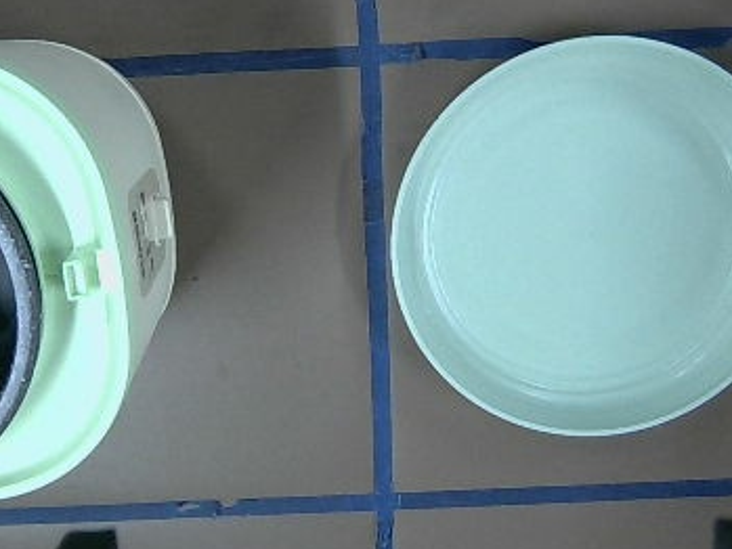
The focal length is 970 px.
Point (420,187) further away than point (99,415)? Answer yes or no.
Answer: Yes.
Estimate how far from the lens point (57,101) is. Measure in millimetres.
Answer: That's 325 mm.
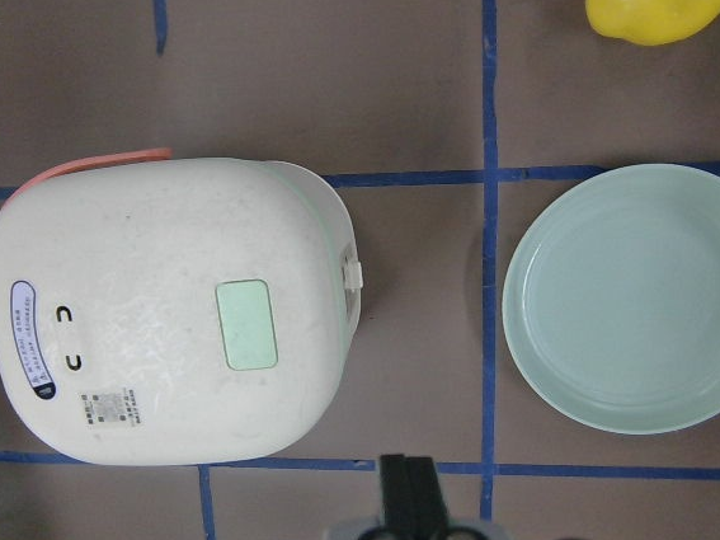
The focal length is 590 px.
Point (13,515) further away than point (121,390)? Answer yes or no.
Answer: Yes.
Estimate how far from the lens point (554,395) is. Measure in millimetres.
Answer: That's 447 mm.
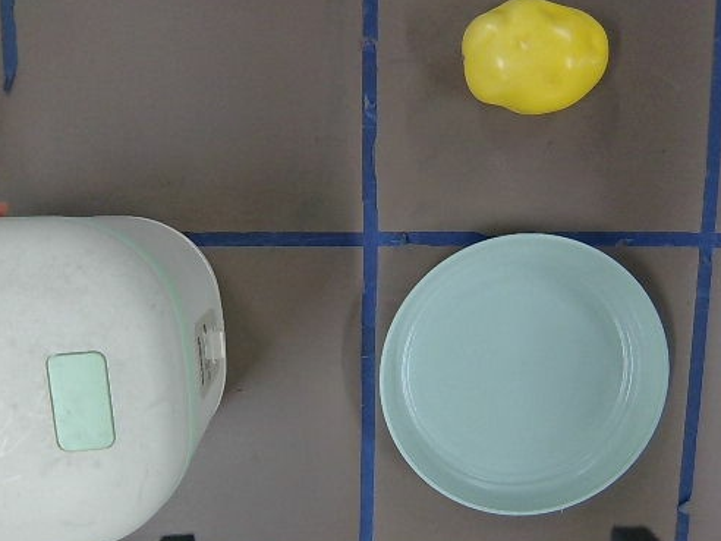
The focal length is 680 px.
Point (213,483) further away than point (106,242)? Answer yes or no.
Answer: Yes.
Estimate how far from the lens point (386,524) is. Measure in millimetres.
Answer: That's 507 mm.
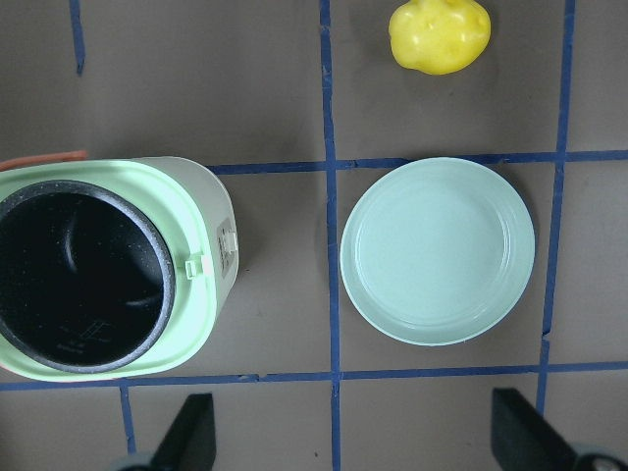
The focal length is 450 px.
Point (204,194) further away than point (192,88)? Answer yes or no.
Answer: No.
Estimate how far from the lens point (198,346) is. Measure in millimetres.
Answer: That's 336 mm.
